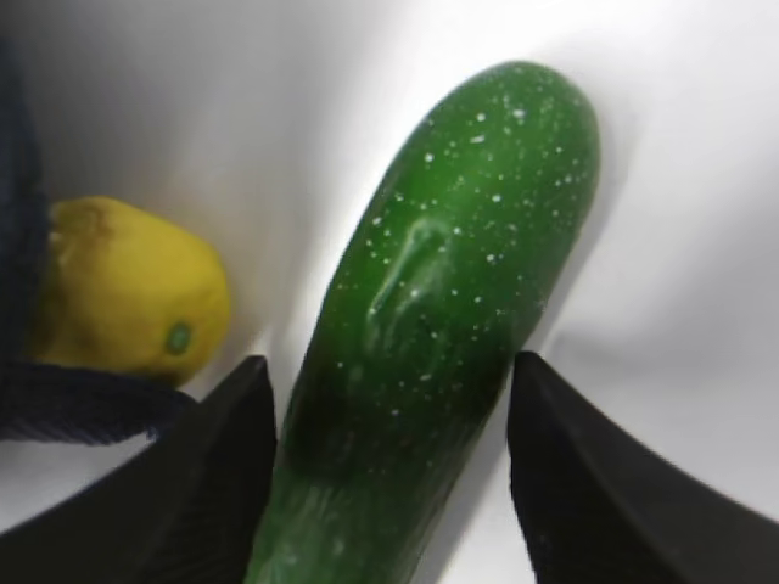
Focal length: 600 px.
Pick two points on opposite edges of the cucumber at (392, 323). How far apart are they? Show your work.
Real span ≈ 4.1 cm
Endpoints: (326, 291), (505, 379)
Apparent span = sqrt((505 - 326)^2 + (379 - 291)^2) = 199 px
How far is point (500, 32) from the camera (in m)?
0.146
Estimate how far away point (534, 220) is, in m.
0.113
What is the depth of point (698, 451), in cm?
14.0
